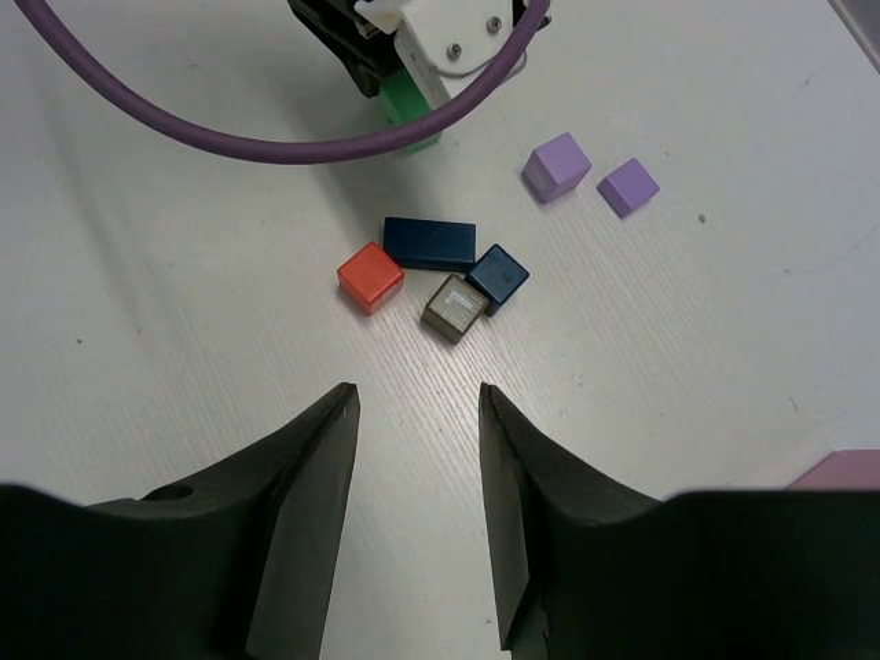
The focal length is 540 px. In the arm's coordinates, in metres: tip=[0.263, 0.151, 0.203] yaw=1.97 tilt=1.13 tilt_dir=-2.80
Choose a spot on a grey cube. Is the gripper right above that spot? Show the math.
Grey cube: at (457, 305)
Spot straight below the gripper: (390, 438)
Offset right in the image ≈ 0.036 m
Offset up in the image ≈ 0.078 m
Image right, in the arm's axes = (cos(yaw), sin(yaw)) = (cos(1.97), sin(1.97)) = (-0.389, 0.921)
Image up, in the arm's axes = (-sin(yaw), cos(yaw)) = (-0.921, -0.389)
Move = offset right · image right + offset up · image up = 0.036 · (-0.389, 0.921) + 0.078 · (-0.921, -0.389) = (-0.086, 0.003) m
Goal = tip + move = (0.263, 0.151) + (-0.086, 0.003) = (0.177, 0.154) m
Distance to move = √((-0.086)² + 0.003²) = 0.086 m
Lined up (within 0.02 m)? 0.086 ≥ 0.02, so no
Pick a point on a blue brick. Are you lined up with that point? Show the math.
Blue brick: at (417, 244)
Spot straight below the gripper: (390, 438)
Offset right in the image ≈ 0.013 m
Offset up in the image ≈ 0.123 m
Image right, in the arm's axes = (cos(yaw), sin(yaw)) = (cos(1.97), sin(1.97)) = (-0.389, 0.921)
Image up, in the arm's axes = (-sin(yaw), cos(yaw)) = (-0.921, -0.389)
Move = offset right · image right + offset up · image up = 0.013 · (-0.389, 0.921) + 0.123 · (-0.921, -0.389) = (-0.118, -0.036) m
Goal = tip + move = (0.263, 0.151) + (-0.118, -0.036) = (0.145, 0.115) m
Distance to move = √((-0.118)² + (-0.036)²) = 0.123 m
Lined up (within 0.02 m)? 0.123 ≥ 0.02, so no
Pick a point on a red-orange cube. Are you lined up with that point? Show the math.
Red-orange cube: at (371, 278)
Spot straight below the gripper: (390, 438)
Offset right in the image ≈ -0.015 m
Offset up in the image ≈ 0.092 m
Image right, in the arm's axes = (cos(yaw), sin(yaw)) = (cos(1.97), sin(1.97)) = (-0.389, 0.921)
Image up, in the arm's axes = (-sin(yaw), cos(yaw)) = (-0.921, -0.389)
Move = offset right · image right + offset up · image up = -0.015 · (-0.389, 0.921) + 0.092 · (-0.921, -0.389) = (-0.079, -0.050) m
Goal = tip + move = (0.263, 0.151) + (-0.079, -0.050) = (0.184, 0.101) m
Distance to move = √((-0.079)² + (-0.050)²) = 0.093 m
Lined up (within 0.02 m)? 0.093 ≥ 0.02, so no
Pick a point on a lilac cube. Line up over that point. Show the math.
Lilac cube: at (557, 165)
Spot straight below the gripper: (390, 438)
Offset right in the image ≈ 0.102 m
Offset up in the image ≈ 0.176 m
Image right, in the arm's axes = (cos(yaw), sin(yaw)) = (cos(1.97), sin(1.97)) = (-0.389, 0.921)
Image up, in the arm's axes = (-sin(yaw), cos(yaw)) = (-0.921, -0.389)
Move = offset right · image right + offset up · image up = 0.102 · (-0.389, 0.921) + 0.176 · (-0.921, -0.389) = (-0.202, 0.025) m
Goal = tip + move = (0.263, 0.151) + (-0.202, 0.025) = (0.061, 0.176) m
Distance to move = √((-0.202)² + 0.025²) = 0.204 m
Lined up to begin with (within 0.02 m)? 0.204 ≥ 0.02, so no
